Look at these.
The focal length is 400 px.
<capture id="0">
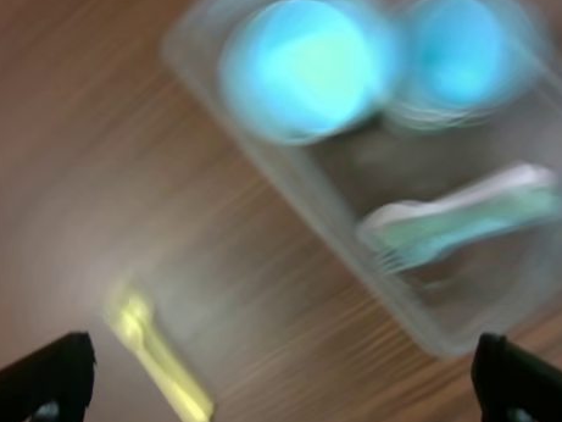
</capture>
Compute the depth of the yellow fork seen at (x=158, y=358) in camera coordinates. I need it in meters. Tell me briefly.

It's about 0.395 m away.

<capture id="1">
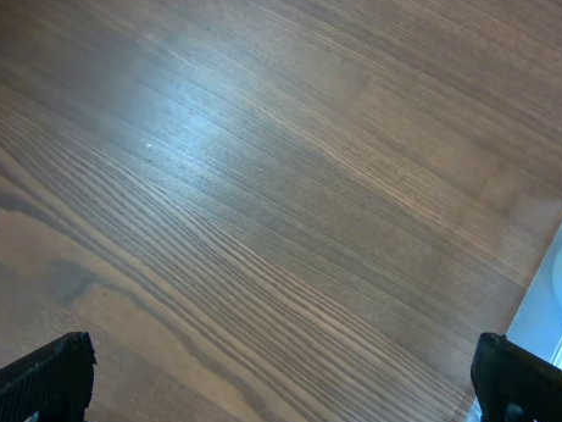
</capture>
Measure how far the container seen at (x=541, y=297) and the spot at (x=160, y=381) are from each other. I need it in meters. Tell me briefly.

Looks like 0.384 m.

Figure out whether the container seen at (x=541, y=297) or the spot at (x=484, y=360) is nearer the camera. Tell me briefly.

The spot at (x=484, y=360) is closer to the camera.

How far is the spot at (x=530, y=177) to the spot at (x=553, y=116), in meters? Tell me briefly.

Around 0.073 m, point to point.

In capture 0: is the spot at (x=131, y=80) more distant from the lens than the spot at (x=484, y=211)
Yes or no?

Yes.

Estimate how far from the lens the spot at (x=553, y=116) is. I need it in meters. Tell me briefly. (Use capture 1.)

I'd say 0.421 m.

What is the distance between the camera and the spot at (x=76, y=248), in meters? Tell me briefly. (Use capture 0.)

Close to 0.419 m.

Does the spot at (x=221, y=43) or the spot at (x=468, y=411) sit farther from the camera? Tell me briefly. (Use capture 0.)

My answer is the spot at (x=221, y=43).

